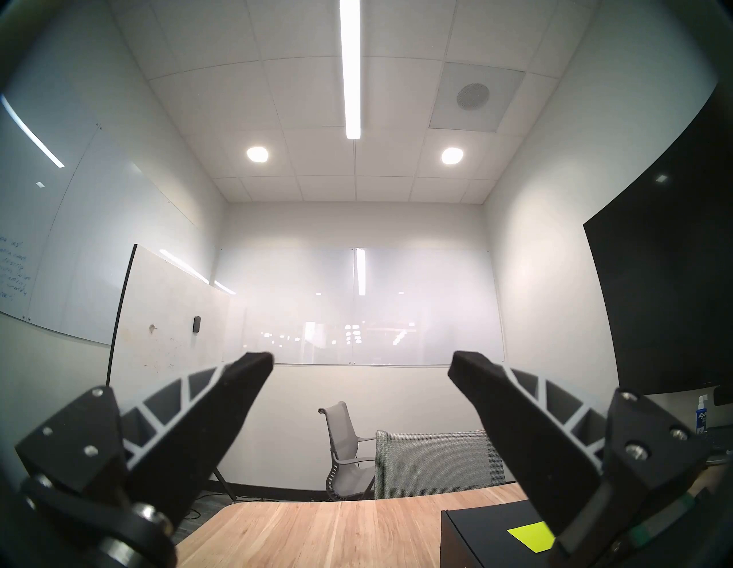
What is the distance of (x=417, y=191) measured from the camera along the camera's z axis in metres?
3.004

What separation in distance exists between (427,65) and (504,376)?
7.249 ft

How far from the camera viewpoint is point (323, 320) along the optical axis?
2.713 m

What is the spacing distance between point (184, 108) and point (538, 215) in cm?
293.7

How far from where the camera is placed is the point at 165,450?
0.056 m

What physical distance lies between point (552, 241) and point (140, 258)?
9.038 ft

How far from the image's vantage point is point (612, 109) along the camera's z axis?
47.86 inches

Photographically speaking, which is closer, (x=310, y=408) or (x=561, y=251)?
(x=561, y=251)

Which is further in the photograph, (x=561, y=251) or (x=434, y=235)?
(x=434, y=235)

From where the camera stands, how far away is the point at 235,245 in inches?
117.92

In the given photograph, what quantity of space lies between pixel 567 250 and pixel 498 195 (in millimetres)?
1210

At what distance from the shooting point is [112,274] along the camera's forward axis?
152.9 cm

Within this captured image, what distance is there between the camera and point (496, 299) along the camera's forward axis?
2798mm

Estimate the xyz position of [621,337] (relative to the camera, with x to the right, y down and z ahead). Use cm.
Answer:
(125.2, 27.6, 116.2)

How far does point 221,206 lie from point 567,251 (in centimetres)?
329.4

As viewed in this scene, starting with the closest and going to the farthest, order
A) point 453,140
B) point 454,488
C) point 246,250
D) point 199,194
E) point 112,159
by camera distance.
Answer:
point 454,488 → point 112,159 → point 453,140 → point 199,194 → point 246,250

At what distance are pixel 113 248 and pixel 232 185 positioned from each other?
1.591 meters

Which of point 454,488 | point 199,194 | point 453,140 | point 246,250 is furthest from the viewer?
point 246,250

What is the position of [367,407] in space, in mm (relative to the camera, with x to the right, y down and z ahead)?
(23, 1133, 2444)

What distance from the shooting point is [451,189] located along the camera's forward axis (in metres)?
2.947

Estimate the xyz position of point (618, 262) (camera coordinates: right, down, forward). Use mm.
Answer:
(1253, -93, 1194)

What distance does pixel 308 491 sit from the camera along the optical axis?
2.191 m

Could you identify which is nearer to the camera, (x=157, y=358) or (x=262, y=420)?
(x=157, y=358)
